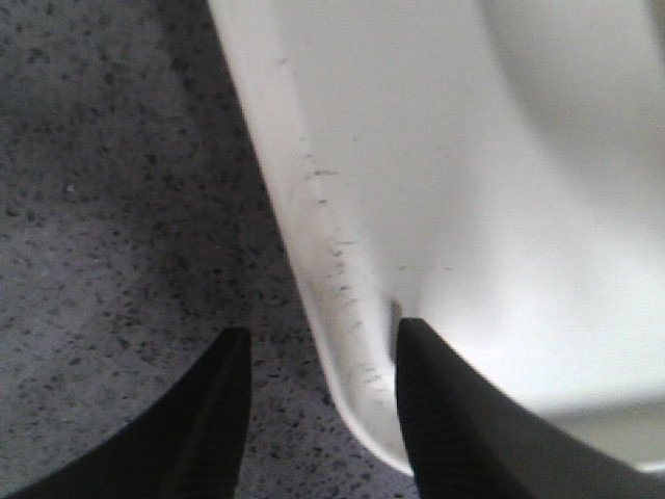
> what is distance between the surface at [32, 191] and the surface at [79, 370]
about 5.3 centimeters
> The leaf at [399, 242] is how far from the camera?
not in frame
